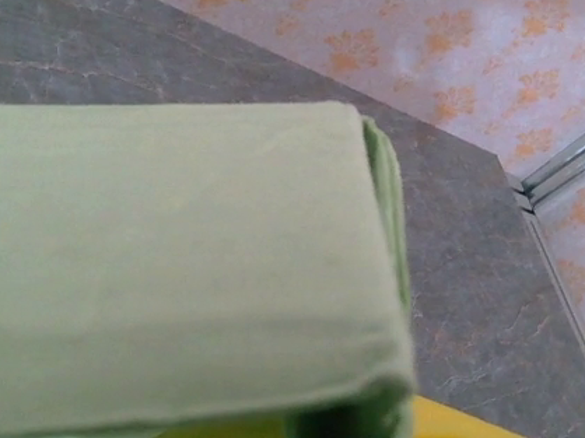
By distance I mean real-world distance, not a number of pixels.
Operator: The point at (468, 305) to the point at (400, 147), how far? Round it. Don't use digits.
Robot: Seventeen centimetres
Operator: Now determine: the point at (186, 48) or the point at (526, 46), which is farther from the camera?
Robot: The point at (526, 46)
Operator: Of the two, the point at (400, 147) and the point at (104, 253), which one is farther back?
Robot: The point at (400, 147)
Operator: Of the point at (454, 146) and the point at (468, 305), is the latter farther from the camera? Answer yes or no.
Robot: No
